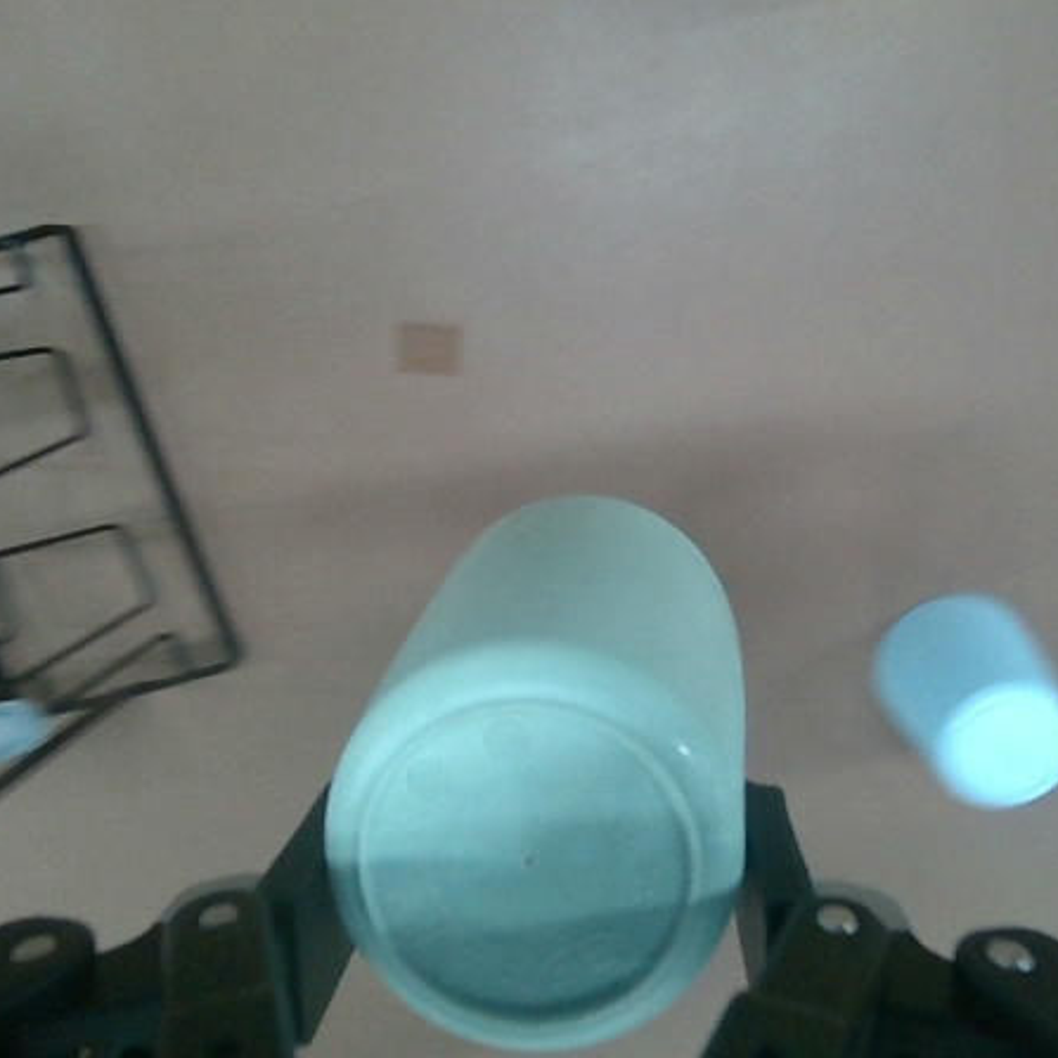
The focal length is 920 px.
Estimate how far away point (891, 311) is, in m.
0.416
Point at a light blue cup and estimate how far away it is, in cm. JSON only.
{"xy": [533, 810], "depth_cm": 12.2}
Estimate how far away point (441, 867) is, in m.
0.123
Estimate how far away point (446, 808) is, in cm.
12.2
